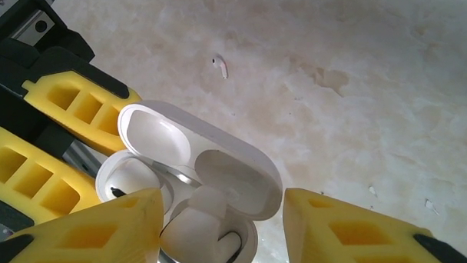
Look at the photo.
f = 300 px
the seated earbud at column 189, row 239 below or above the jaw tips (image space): Below.
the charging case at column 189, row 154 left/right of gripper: Left.
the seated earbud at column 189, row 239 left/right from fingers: 0.4 inches left.
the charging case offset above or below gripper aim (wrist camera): 0.3 inches up.
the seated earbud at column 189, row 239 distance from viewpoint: 3.4 inches.
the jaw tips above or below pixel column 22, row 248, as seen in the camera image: Above.
